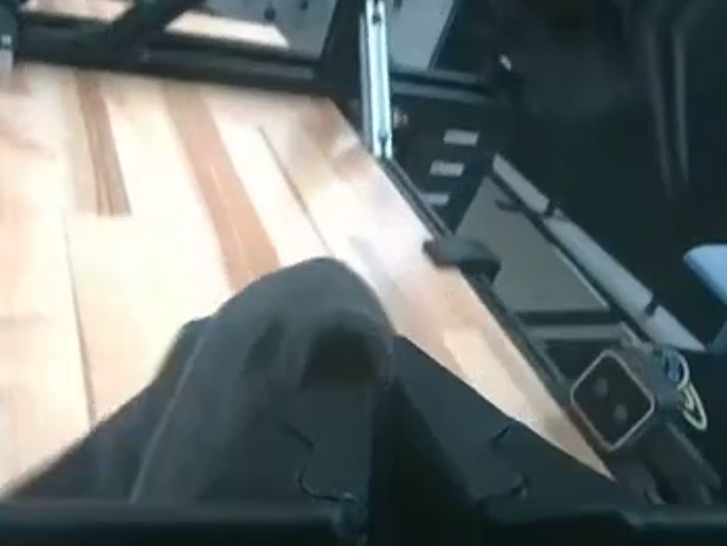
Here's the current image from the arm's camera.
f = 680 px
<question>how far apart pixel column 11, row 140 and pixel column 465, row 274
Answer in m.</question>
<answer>~0.339 m</answer>
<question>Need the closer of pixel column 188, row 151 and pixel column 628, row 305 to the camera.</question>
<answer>Pixel column 188, row 151</answer>
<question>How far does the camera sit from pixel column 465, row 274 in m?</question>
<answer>~0.510 m</answer>
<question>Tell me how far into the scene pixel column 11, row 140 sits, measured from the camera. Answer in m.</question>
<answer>~0.451 m</answer>
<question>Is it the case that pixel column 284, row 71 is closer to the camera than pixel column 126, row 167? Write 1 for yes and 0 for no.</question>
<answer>0</answer>
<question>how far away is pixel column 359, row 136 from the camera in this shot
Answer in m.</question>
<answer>~0.638 m</answer>
